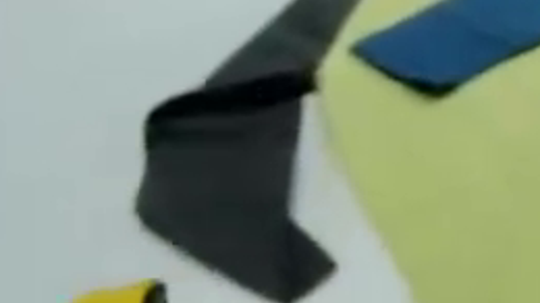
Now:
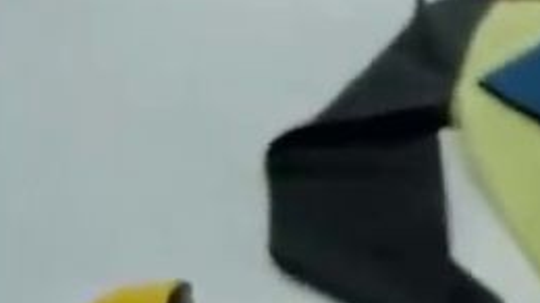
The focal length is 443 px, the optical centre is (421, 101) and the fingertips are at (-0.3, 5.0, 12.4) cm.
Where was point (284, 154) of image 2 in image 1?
[160, 122]
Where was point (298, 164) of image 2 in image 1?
[170, 131]
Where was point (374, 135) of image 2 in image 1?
[242, 102]
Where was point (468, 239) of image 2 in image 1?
[309, 198]
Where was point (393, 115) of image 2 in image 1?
[260, 82]
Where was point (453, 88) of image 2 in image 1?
[324, 54]
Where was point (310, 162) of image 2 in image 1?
[180, 129]
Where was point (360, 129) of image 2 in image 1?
[229, 96]
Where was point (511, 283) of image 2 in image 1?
[346, 240]
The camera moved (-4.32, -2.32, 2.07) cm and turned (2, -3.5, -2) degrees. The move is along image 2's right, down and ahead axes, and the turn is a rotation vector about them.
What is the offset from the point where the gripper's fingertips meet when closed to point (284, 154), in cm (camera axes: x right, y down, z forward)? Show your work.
Match in image 1: (160, 122)
Lens distortion: too large to triangulate
Depth ~ 27.3 cm
Right of the camera ~ -8.8 cm
Down from the camera ~ 3.4 cm
From the fingertips = (right, down, depth) - fingertips = (-8.8, 3.4, 27.3) - (-0.3, 5.0, 12.4) = (-8.5, -1.6, 14.9) cm
Would the fingertips close on that exact spot? no
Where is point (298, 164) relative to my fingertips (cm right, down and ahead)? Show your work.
Match in image 1: (170, 131)
Lens distortion: too large to triangulate
Depth ~ 26.9 cm
Right of the camera ~ -7.8 cm
Down from the camera ~ 4.0 cm
From the fingertips = (right, down, depth) - fingertips = (-7.8, 4.0, 26.9) - (-0.3, 5.0, 12.4) = (-7.5, -1.0, 14.5) cm
Would the fingertips close on that exact spot? no
